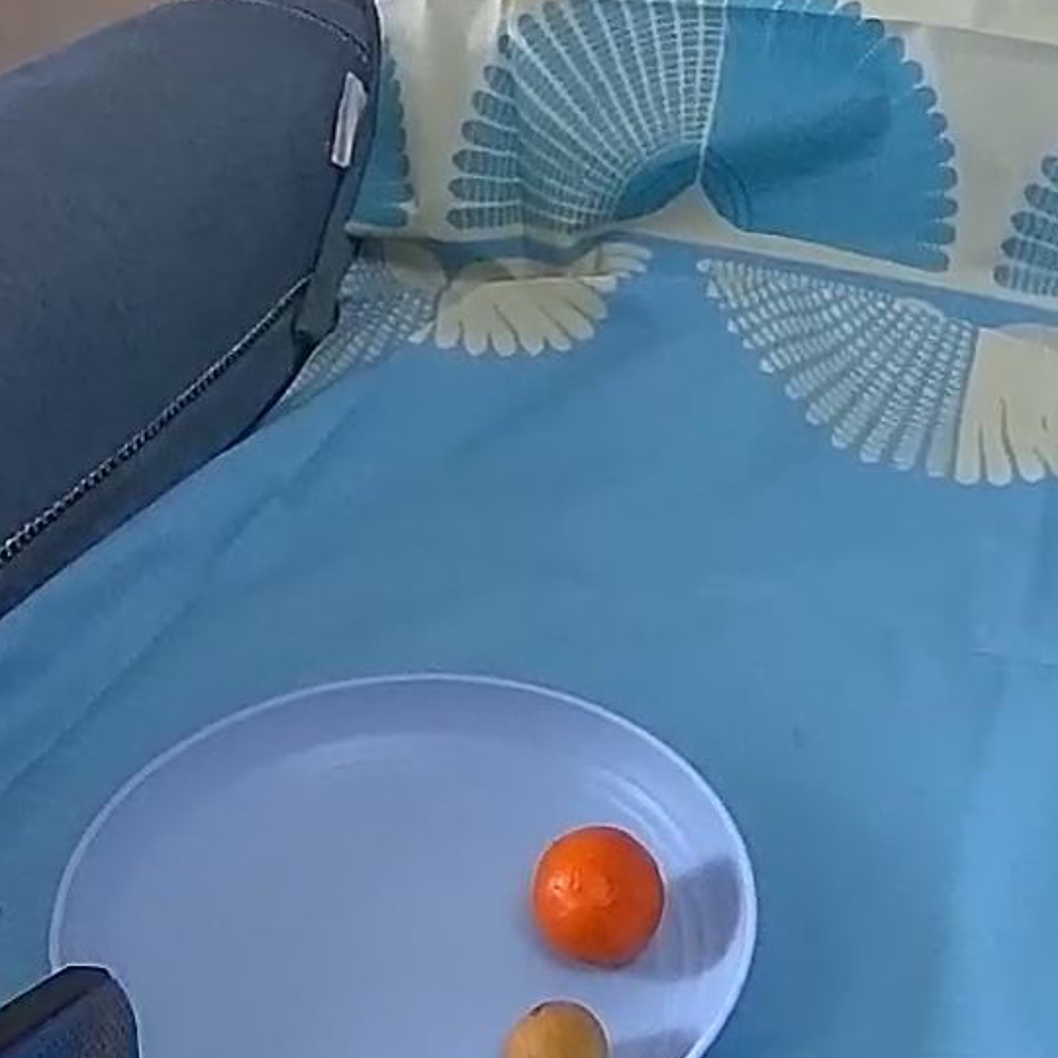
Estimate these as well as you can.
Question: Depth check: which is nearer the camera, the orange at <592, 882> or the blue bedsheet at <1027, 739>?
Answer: The orange is nearer the lens.

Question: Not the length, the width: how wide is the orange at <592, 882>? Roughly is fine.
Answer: 35 mm, roughly.

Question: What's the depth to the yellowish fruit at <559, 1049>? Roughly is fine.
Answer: Looks like 355 mm.

